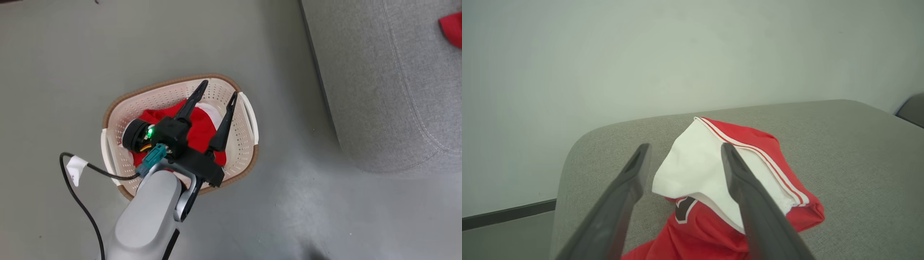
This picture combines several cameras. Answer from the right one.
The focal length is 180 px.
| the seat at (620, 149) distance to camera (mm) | 281 |
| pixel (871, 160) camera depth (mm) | 301 |
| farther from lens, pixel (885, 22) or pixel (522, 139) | pixel (885, 22) |
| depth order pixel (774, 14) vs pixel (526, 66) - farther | pixel (774, 14) |
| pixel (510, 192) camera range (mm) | 463 |
